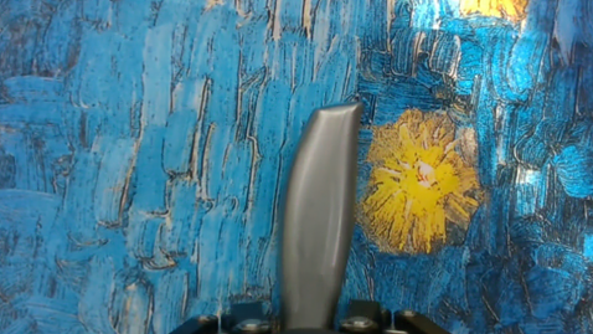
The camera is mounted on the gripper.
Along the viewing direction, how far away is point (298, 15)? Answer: 10.1 inches
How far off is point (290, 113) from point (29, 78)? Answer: 4.6 inches
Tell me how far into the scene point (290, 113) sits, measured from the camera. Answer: 10.2 inches
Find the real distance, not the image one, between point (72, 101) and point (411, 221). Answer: 6.5 inches
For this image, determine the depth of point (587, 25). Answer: 10.2 inches
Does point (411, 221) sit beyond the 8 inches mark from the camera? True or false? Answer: true
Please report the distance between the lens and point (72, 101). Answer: 10.1 inches
